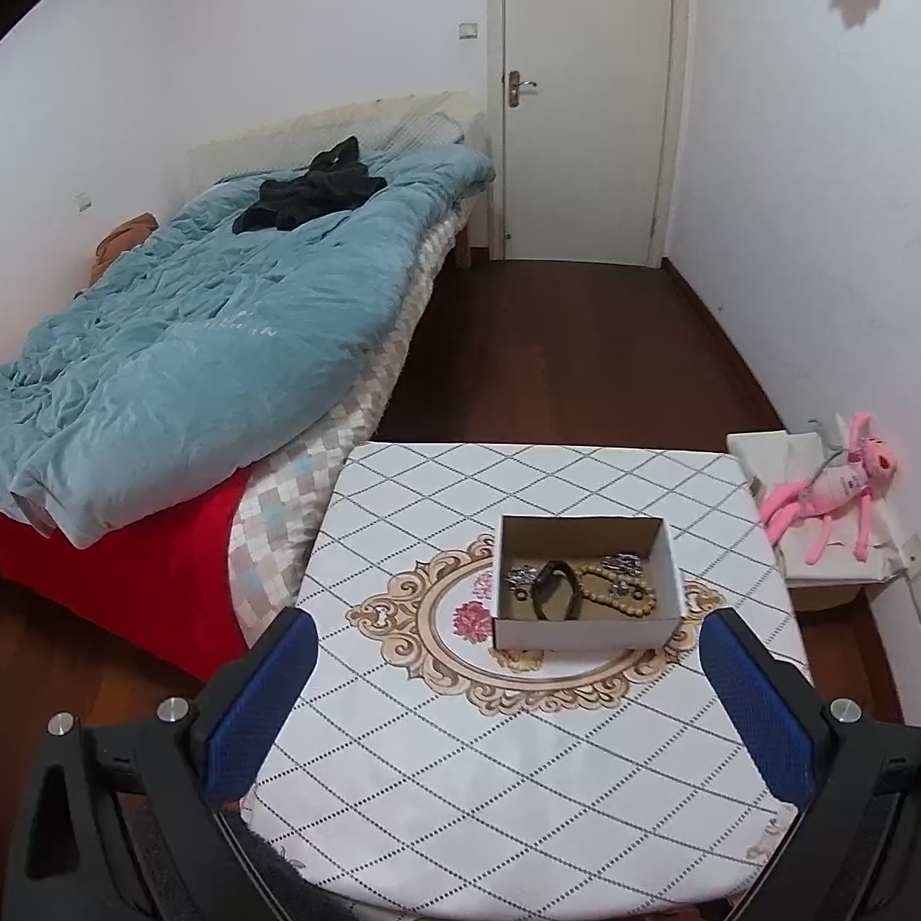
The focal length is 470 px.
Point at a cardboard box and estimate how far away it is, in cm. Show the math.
Position in the image: (537, 540)
Endpoints: (587, 651), (589, 516)
Span in the image = √((589 - 587)² + (651 - 516)²) = 135 px
True span ≈ 13.7 cm
Distance = focal length · true span / span in the image = 470 · 13.7 / 135 = 47.7 cm
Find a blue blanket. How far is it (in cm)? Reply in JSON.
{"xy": [212, 341], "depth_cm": 52.8}
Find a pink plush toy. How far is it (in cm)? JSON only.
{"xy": [870, 464], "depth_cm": 75.3}
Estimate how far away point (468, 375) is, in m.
1.534
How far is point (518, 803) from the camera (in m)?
0.330
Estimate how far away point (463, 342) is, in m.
1.679
